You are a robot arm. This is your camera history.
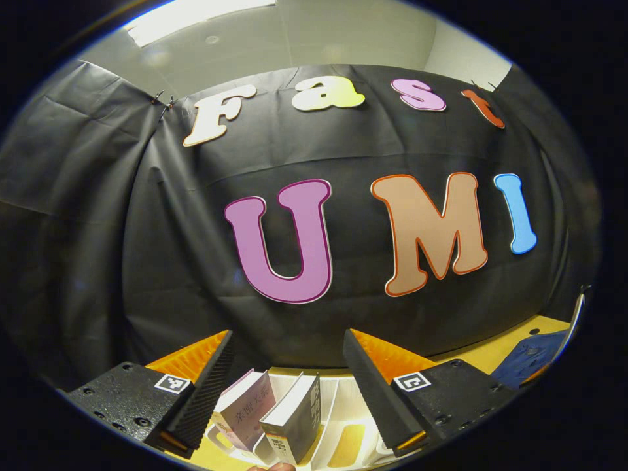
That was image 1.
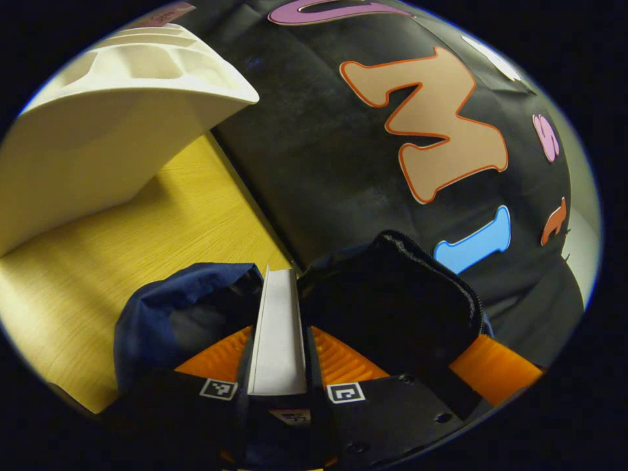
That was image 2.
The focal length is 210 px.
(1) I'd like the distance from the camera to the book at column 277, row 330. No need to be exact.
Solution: Approx. 116 mm
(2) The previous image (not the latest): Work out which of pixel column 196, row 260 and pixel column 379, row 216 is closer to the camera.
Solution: Pixel column 379, row 216
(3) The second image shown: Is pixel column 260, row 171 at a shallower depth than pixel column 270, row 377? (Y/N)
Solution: N
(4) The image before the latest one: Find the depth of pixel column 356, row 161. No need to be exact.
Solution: Approx. 485 mm
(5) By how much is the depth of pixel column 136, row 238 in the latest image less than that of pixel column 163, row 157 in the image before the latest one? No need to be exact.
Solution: 412 mm
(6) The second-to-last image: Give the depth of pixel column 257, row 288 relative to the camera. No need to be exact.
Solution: Approx. 498 mm
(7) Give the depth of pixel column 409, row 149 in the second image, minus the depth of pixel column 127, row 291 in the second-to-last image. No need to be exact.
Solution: -79 mm
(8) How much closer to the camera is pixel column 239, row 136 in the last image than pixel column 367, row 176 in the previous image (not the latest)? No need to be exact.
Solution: 115 mm
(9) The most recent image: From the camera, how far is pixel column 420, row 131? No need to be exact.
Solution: Approx. 303 mm
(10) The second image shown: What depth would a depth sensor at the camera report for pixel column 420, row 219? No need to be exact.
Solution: Approx. 419 mm
